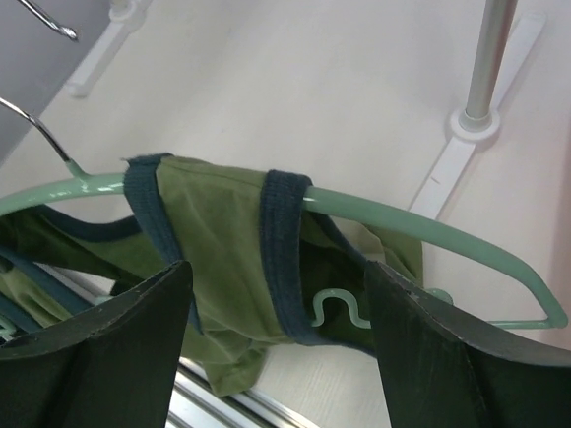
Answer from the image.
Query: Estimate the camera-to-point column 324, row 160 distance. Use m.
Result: ~0.506 m
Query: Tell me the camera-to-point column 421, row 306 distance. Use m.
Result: ~0.098 m
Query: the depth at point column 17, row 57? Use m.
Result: ~0.687 m
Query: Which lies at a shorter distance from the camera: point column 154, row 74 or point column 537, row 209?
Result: Point column 537, row 209
